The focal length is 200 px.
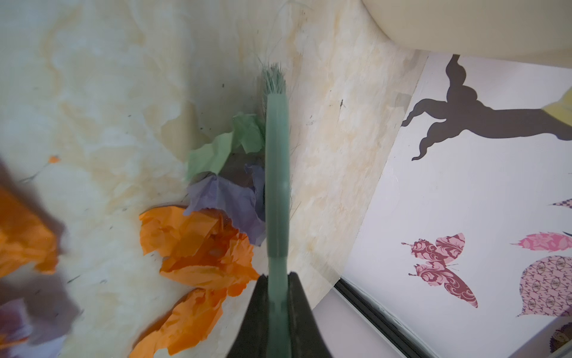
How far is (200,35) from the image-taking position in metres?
0.118

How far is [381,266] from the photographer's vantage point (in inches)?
25.29

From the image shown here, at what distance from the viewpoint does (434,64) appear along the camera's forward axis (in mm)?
434

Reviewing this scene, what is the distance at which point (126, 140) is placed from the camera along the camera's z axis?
11.4 cm

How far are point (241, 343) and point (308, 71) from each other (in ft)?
0.632

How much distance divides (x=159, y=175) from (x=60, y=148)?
0.047 m

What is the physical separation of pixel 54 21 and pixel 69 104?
0.031 metres

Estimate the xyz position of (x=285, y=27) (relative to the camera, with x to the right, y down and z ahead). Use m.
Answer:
(0.006, -0.103, 0.155)

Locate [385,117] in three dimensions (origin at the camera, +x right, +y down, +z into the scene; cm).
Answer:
(20.6, -9.4, 38.0)

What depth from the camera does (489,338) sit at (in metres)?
0.483

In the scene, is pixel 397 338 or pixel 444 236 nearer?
pixel 444 236

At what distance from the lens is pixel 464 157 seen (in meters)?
0.443

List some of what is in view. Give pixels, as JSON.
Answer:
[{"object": "teal brush", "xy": [277, 173]}]

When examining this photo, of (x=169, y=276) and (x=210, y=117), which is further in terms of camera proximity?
(x=169, y=276)

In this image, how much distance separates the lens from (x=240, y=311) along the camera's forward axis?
289 mm

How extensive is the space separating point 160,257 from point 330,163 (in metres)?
0.231

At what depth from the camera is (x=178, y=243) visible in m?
0.162
